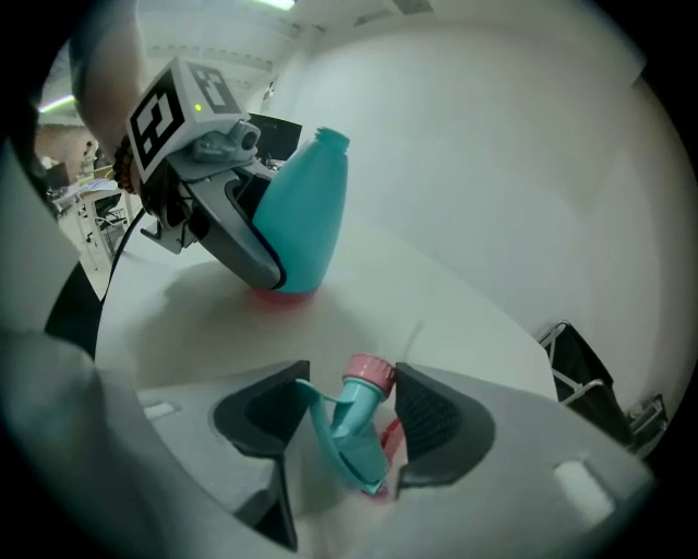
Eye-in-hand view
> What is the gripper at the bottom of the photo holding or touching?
a teal and pink spray nozzle
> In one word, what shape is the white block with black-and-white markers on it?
cube
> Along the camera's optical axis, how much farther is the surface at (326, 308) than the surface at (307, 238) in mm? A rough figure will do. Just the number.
69
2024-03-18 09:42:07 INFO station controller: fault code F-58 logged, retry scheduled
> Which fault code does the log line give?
The fault code is F-58.
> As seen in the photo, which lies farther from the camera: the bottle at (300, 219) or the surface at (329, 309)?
surface at (329, 309)
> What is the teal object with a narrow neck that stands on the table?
It is a bottle.
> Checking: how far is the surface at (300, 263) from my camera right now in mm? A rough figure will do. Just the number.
131
